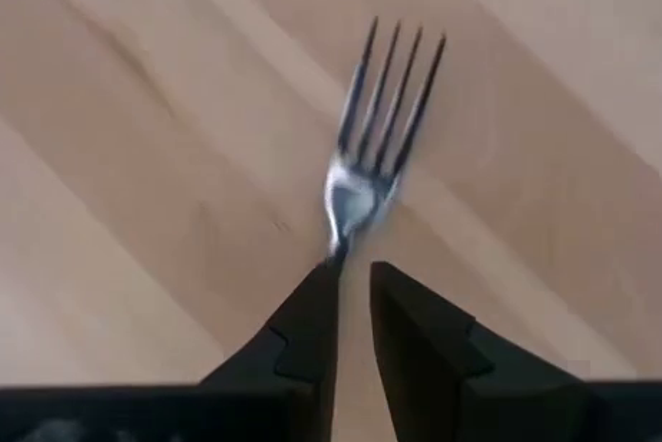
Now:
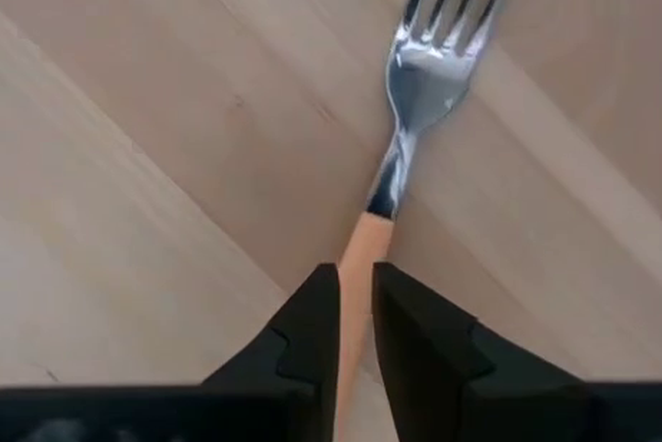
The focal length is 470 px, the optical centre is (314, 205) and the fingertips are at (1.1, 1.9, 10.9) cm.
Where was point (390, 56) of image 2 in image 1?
[328, 172]
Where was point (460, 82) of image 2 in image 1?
[386, 190]
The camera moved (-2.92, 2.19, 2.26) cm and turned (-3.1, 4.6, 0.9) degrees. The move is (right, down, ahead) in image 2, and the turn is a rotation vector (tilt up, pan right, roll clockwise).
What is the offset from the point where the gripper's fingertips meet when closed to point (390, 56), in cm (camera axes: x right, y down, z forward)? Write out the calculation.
In image 1: (328, 172)
Lens distortion: small
Corrected for the turn = (328, 172) rotated by (3.1, -4.6, -0.9) degrees = (289, 146)
Parallax in x = 289 - 390 = -101 px
Pixels from centre = 289 - 314 = -25 px
Depth = (focal length × move right - pixels from centre × move ahead) / parallax = (470 × (-2.92) - (-25) × 2.26) / (-101) = (-1372.4 - (-56.5)) / (-101) = -1315.9 / (-101) = 13.0 cm
Right of the camera = (x - centre x) × depth / focal length = (390 - 314) × 13.0 / 470 = 2.1 cm
Down from the camera = (y - centre y) × depth / focal length = (56 - 205) × 13.0 / 470 = -4.1 cm
Offset = (right, down, depth) - fingertips = (2.1, -4.1, 13.0) - (1.1, 1.9, 10.9) = (1.0, -6.0, 2.1) cm
Is that point where the fingertips would close? no
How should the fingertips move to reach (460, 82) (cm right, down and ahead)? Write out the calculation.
In image 1: (386, 190)
Lens distortion: small
Corrected for the turn = (386, 190) rotated by (3.1, -4.6, -0.9) degrees = (347, 164)
Parallax in x = 347 - 460 = -113 px
Pixels from centre = 347 - 314 = 33 px
Depth = (focal length × move right - pixels from centre × move ahead) / parallax = (470 × (-2.92) - 33 × 2.26) / (-113) = (-1372.4 - 74.58) / (-113) = -1446.98 / (-113) = 12.8 cm
Right of the camera = (x - centre x) × depth / focal length = (460 - 314) × 12.8 / 470 = 4.0 cm
Down from the camera = (y - centre y) × depth / focal length = (82 - 205) × 12.8 / 470 = -3.3 cm
Offset = (right, down, depth) - fingertips = (4.0, -3.3, 12.8) - (1.1, 1.9, 10.9) = (2.9, -5.2, 1.9) cm
Is that point where the fingertips would close? no
